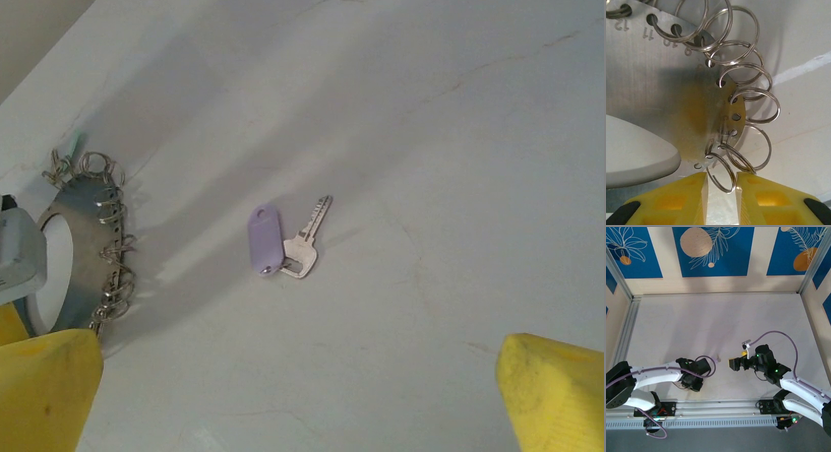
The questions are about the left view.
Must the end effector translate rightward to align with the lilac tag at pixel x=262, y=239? No
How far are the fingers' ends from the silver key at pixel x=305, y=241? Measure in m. approx 0.137 m
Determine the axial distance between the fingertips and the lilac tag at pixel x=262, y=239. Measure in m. About 0.137 m along the axis.
